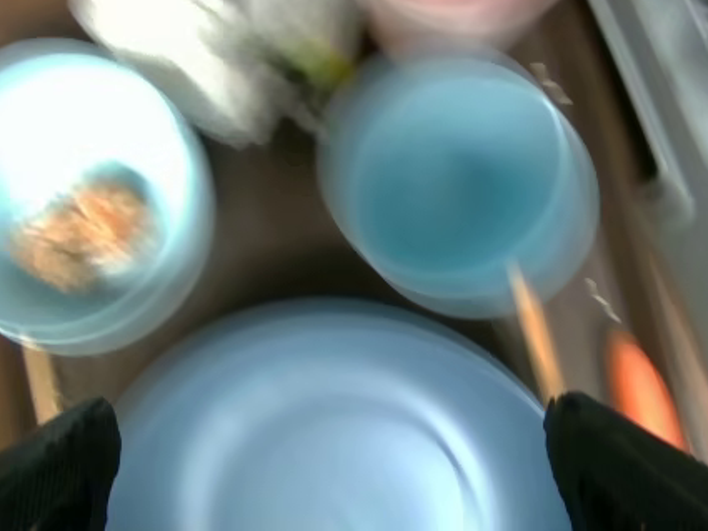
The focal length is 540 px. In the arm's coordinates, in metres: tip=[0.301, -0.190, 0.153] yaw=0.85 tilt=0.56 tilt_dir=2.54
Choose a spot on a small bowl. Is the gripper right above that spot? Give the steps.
Small bowl: pixel (50, 117)
Going straight down, the gripper lands at: (355, 341)
Offset right in the picture: about -0.132 m
Offset up in the picture: about 0.096 m
Picture right, in the arm's axes = (cos(yaw), sin(yaw)) = (cos(0.85), sin(0.85)) = (0.660, 0.751)
Picture up, in the arm's axes = (-sin(yaw), cos(yaw)) = (-0.751, 0.660)
Move = offset right * picture right + offset up * picture up = -0.132 * (0.660, 0.751) + 0.096 * (-0.751, 0.660) = (-0.159, -0.036) m
New position = tip + move = (0.301, -0.190) + (-0.159, -0.036) = (0.142, -0.226) m
Distance to move = sqrt((-0.159)^2 + (-0.036)^2) = 0.163 m
Lined up (within 0.02 m)? 0.163 >= 0.02, so no
